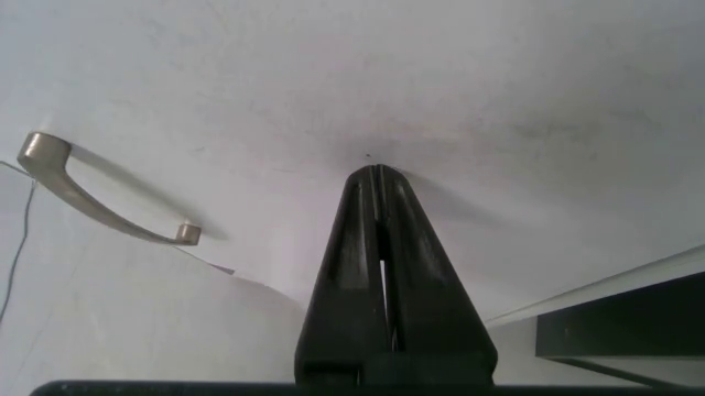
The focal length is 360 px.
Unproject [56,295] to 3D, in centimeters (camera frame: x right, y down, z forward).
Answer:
(-80.8, 27.4, 99.5)

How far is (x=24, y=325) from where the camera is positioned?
979mm

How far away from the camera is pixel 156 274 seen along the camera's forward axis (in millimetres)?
961

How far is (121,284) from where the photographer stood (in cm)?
96.9

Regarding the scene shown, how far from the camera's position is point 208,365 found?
0.855 meters

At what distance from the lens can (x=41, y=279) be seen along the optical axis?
1.024 metres

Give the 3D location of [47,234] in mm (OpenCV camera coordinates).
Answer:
(-899, 114, 1075)

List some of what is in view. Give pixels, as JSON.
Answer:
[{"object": "handle", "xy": [97, 207]}]

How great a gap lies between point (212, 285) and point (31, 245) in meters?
0.621

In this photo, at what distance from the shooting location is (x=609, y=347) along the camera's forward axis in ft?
1.629

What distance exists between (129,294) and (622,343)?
3.488 feet

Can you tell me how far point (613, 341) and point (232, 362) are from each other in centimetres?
75.5

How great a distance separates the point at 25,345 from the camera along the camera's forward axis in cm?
95.8

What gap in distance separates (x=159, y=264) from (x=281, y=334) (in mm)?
399

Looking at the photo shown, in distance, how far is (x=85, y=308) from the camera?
0.963 metres
